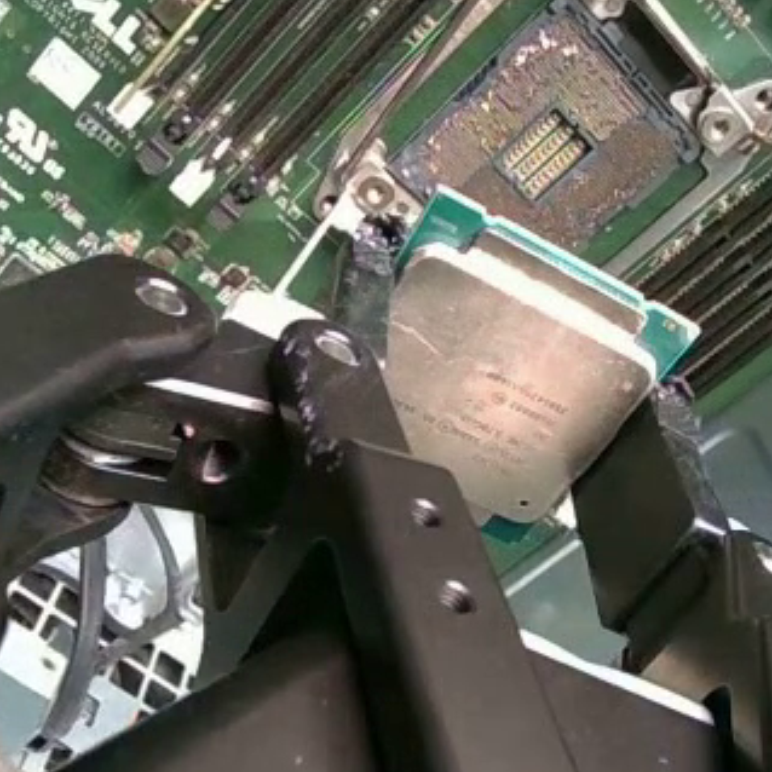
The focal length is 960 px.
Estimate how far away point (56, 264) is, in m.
0.251
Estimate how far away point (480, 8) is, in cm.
21.8
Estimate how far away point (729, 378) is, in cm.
26.7
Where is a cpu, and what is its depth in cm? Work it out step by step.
Position in the image: (504, 359)
Opposite edges: (390, 308), (612, 435)
Apparent size = √((612 − 390)² + (435 − 308)²) = 256 px
True size ≈ 4.0 cm
Depth = focal length × true size / apparent size = 960 × 4.0 / 256 = 15.0 cm
